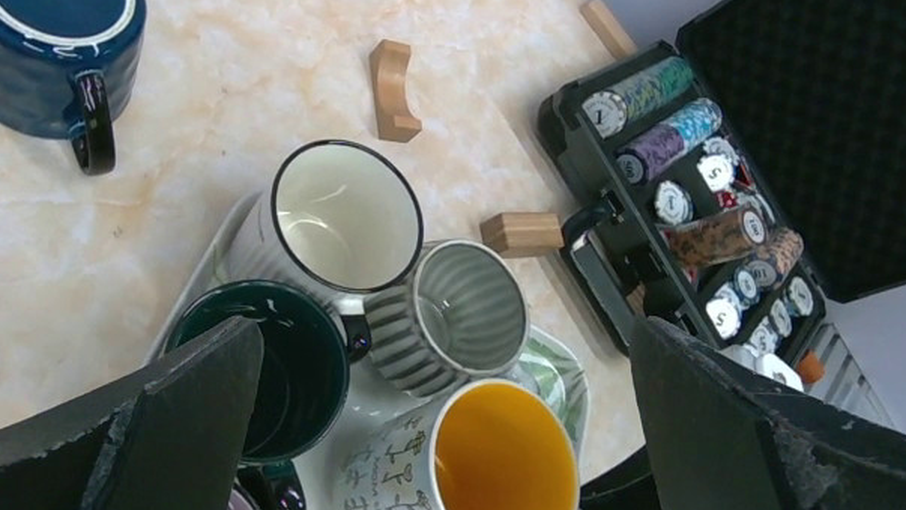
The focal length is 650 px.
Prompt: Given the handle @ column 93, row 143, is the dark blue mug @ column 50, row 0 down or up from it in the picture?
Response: up

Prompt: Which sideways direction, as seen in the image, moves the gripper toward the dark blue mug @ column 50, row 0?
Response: left

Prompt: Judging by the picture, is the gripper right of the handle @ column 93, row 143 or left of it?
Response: right

